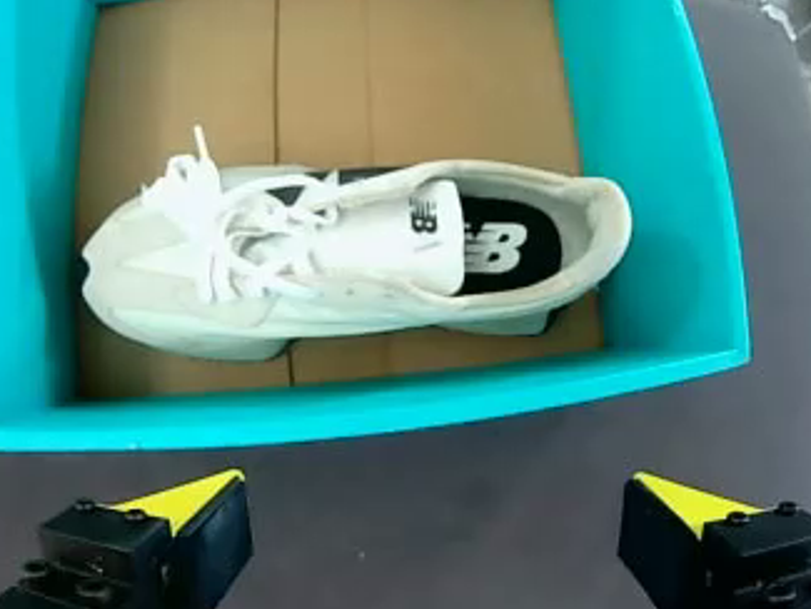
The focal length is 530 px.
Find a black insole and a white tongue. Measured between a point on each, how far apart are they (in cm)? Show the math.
Black insole: pixel (512, 240), depth: about 27.6 cm
White tongue: pixel (400, 238), depth: about 22.7 cm
Gap in the image plane: about 5.6 cm
Depth gap = 27.6 - 22.7 = 4.9 cm
Distance = sqrt(gap in the image plane^2 + depth gap^2) = sqrt(5.6^2 + 4.9^2) = 7.4 cm
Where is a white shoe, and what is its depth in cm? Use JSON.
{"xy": [223, 265], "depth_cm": 22.3}
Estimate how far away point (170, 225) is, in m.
0.233
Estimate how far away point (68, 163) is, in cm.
27.2
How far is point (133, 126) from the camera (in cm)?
29.7
